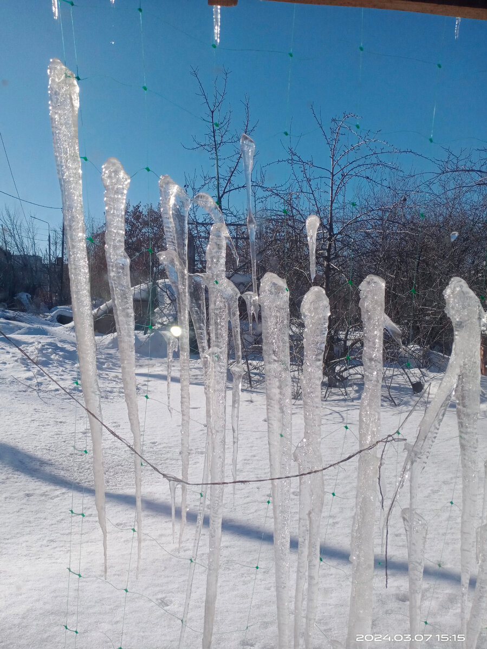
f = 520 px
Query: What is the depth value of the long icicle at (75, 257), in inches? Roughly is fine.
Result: 35
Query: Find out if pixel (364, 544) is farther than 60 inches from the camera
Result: no
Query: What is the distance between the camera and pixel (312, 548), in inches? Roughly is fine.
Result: 35
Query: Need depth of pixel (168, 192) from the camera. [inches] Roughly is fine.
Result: 39
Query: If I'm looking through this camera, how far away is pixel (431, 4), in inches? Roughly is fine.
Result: 35
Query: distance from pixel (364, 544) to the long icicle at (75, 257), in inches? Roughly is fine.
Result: 28
